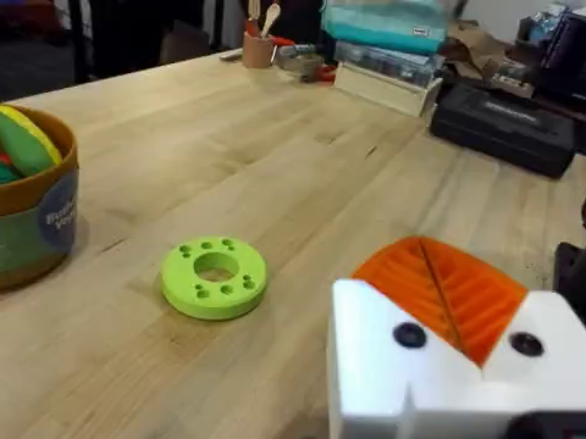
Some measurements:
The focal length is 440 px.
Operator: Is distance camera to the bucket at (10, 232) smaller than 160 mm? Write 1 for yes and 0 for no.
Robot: 0
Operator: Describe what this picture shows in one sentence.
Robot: A gripper with ribbed orange and white parts is over a wooden worktable that holds a lime-green ring with holes, a round container of colourful items and, further back, assorted boxes and tools.
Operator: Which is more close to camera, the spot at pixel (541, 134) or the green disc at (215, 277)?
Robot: the green disc at (215, 277)
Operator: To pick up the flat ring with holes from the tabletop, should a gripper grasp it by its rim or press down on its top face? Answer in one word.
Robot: Rim
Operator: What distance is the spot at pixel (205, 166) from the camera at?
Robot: 518 mm
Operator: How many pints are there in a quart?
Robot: Two pints
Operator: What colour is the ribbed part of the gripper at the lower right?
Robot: The ribbed part is orange.
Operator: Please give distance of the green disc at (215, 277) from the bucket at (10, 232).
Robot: 147 mm
